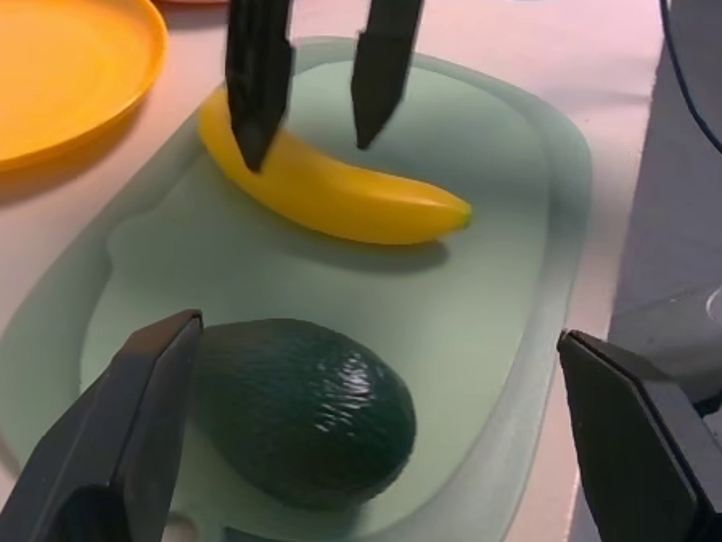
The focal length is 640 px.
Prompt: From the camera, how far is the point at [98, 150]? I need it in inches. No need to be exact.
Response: 13in

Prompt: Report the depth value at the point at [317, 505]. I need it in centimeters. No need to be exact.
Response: 18cm

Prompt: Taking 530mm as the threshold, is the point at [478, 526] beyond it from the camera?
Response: no

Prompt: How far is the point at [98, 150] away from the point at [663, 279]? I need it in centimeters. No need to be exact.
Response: 125cm

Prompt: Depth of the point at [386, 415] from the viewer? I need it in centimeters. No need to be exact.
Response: 18cm

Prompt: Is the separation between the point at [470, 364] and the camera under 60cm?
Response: yes

